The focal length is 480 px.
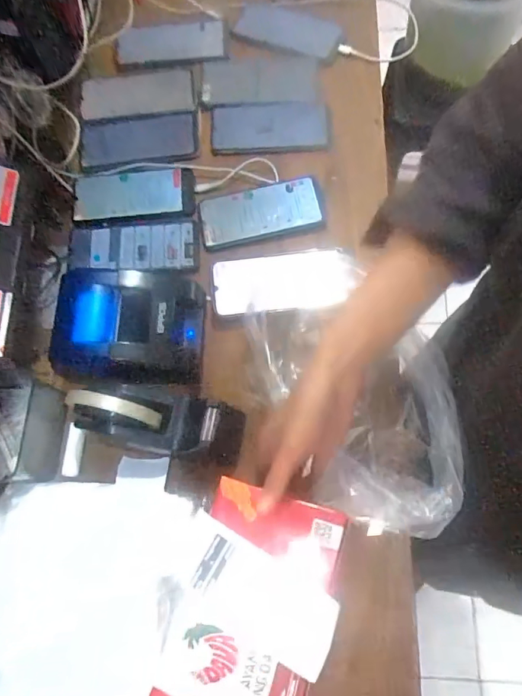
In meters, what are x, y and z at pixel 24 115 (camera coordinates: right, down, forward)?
(-0.314, -0.310, 0.648)

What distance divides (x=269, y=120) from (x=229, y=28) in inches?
6.51

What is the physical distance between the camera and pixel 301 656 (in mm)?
350

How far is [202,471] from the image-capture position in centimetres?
50.4

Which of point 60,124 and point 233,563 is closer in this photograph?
point 233,563

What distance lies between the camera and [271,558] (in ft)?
1.218

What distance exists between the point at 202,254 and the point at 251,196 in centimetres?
10.3

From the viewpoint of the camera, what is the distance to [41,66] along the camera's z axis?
2.296 feet

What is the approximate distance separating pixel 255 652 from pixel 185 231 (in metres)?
0.468

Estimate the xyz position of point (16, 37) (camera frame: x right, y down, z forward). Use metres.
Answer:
(-0.325, -0.414, 0.651)

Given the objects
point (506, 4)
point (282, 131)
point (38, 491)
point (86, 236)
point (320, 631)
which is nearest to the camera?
point (320, 631)

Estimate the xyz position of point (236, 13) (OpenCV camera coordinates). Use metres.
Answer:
(-0.037, -0.509, 0.736)

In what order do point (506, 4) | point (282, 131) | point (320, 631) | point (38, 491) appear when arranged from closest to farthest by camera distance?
point (320, 631)
point (38, 491)
point (282, 131)
point (506, 4)

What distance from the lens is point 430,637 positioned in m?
1.149

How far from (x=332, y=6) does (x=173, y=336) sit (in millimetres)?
596

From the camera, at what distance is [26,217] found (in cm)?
58.1

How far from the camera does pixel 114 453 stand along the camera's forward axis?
0.545 metres

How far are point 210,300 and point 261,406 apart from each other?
17.7 cm

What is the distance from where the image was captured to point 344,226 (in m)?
0.616

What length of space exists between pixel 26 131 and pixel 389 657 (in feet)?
2.514

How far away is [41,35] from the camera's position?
0.683 m

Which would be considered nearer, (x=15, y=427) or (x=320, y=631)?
(x=320, y=631)
